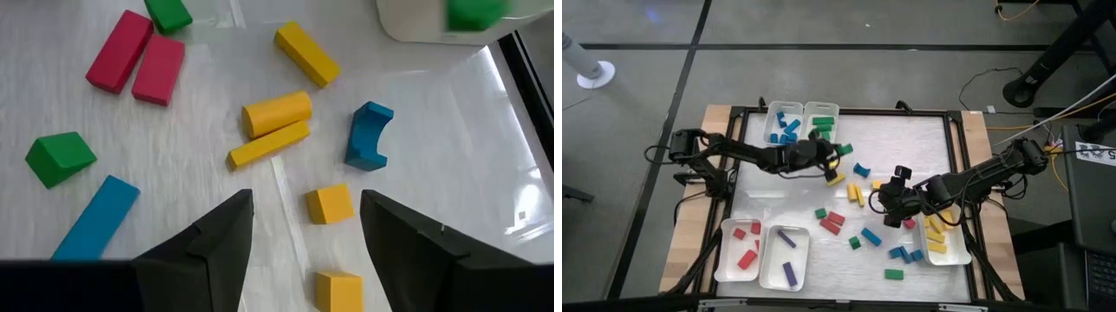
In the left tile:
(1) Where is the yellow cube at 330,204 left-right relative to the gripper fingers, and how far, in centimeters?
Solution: right: 3.5
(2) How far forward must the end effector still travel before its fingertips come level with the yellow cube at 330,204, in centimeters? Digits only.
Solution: 11.6
